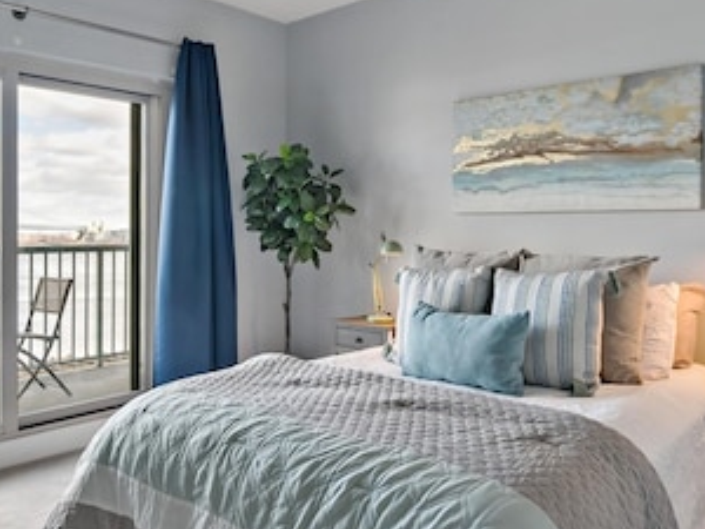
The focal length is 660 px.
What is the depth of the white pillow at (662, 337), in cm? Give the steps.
Endpoints: (662, 283), (656, 380)
Physical span: about 38.2 cm
Apparent span = sqrt((662 - 656)^2 + (380 - 283)^2) = 97 px
Depth = focal length * physical span / apparent span = 660 * 38.2 / 97 = 259.9 cm
